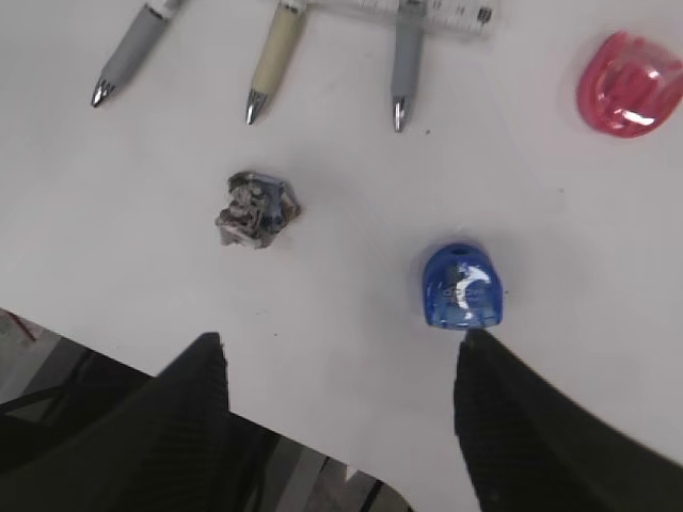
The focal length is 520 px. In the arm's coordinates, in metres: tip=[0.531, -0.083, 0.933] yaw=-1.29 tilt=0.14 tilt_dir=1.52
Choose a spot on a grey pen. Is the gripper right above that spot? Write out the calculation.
Grey pen: pixel (155, 15)
Spot straight below the gripper: (371, 179)
Gap right in the image ≈ -0.098 m
Gap up in the image ≈ 0.073 m
Image right, in the arm's axes = (cos(yaw), sin(yaw)) = (cos(-1.29), sin(-1.29)) = (0.277, -0.961)
Image up, in the arm's axes = (-sin(yaw), cos(yaw)) = (0.961, 0.277)
Move = gap right × image right + gap up × image up = -0.098 × (0.277, -0.961) + 0.073 × (0.961, 0.277) = (0.043, 0.114) m
Target = tip + move = (0.531, -0.083) + (0.043, 0.114) = (0.574, 0.031) m
Distance to move = √(0.043² + 0.114²) = 0.122 m
Lined up (within 0.02 m)? 0.122 ≥ 0.02, so no
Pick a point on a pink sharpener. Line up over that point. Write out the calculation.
Pink sharpener: pixel (630, 93)
Spot straight below the gripper: (371, 179)
Gap right in the image ≈ 0.106 m
Gap up in the image ≈ 0.043 m
Image right, in the arm's axes = (cos(yaw), sin(yaw)) = (cos(-1.29), sin(-1.29)) = (0.277, -0.961)
Image up, in the arm's axes = (-sin(yaw), cos(yaw)) = (0.961, 0.277)
Move = gap right × image right + gap up × image up = 0.106 × (0.277, -0.961) + 0.043 × (0.961, 0.277) = (0.071, -0.090) m
Target = tip + move = (0.531, -0.083) + (0.071, -0.090) = (0.602, -0.173) m
Distance to move = √(0.071² + (-0.090)²) = 0.115 m
Lined up already (within 0.02 m)? 0.115 ≥ 0.02, so no
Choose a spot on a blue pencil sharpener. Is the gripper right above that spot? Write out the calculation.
Blue pencil sharpener: pixel (461, 285)
Spot straight below the gripper: (371, 179)
Gap right in the image ≈ 0.045 m
Gap up in the image ≈ -0.044 m
Image right, in the arm's axes = (cos(yaw), sin(yaw)) = (cos(-1.29), sin(-1.29)) = (0.277, -0.961)
Image up, in the arm's axes = (-sin(yaw), cos(yaw)) = (0.961, 0.277)
Move = gap right × image right + gap up × image up = 0.045 × (0.277, -0.961) + (-0.044) × (0.961, 0.277) = (-0.030, -0.055) m
Target = tip + move = (0.531, -0.083) + (-0.030, -0.055) = (0.501, -0.138) m
Distance to move = √((-0.030)² + (-0.055)²) = 0.063 m
Lined up (within 0.02 m)? 0.063 ≥ 0.02, so no
